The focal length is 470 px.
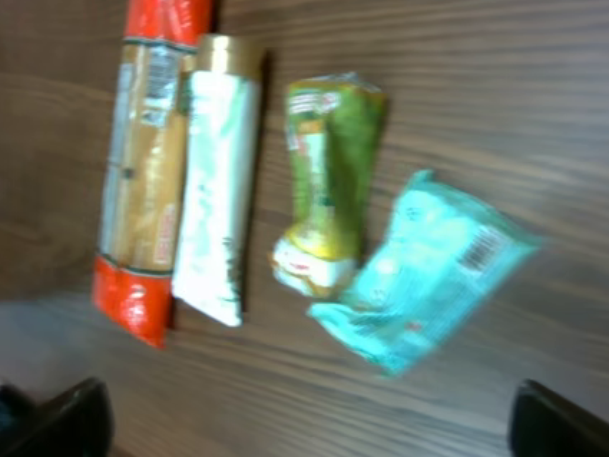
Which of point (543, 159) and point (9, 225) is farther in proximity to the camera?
point (9, 225)

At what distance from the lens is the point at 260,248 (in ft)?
1.200

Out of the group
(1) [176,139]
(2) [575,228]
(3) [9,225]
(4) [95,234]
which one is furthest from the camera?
(3) [9,225]

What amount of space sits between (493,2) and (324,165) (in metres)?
0.140

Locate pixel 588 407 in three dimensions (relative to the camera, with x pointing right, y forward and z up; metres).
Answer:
(0.163, 0.262, -0.103)

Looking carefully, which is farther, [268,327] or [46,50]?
[46,50]

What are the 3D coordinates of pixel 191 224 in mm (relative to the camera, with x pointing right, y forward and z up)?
(-90, 370, 3)

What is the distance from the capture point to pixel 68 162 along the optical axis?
476mm

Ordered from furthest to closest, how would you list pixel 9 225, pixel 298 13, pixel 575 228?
pixel 9 225, pixel 298 13, pixel 575 228

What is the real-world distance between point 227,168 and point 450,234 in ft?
0.528

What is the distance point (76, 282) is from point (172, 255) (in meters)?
0.160

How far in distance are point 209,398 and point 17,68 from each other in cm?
41.2

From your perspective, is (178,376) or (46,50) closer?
(178,376)

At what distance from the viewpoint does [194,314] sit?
40.4cm

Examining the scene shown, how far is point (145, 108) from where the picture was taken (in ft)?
1.192

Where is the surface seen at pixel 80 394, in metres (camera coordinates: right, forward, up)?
(-0.041, 0.084, -0.030)

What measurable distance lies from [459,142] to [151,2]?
25.2 cm

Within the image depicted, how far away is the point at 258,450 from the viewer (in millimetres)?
379

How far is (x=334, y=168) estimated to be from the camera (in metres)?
0.280

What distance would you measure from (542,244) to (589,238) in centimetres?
2.4

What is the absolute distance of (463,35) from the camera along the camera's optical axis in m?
0.284

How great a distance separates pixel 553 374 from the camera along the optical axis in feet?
0.885

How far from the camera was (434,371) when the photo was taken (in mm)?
304
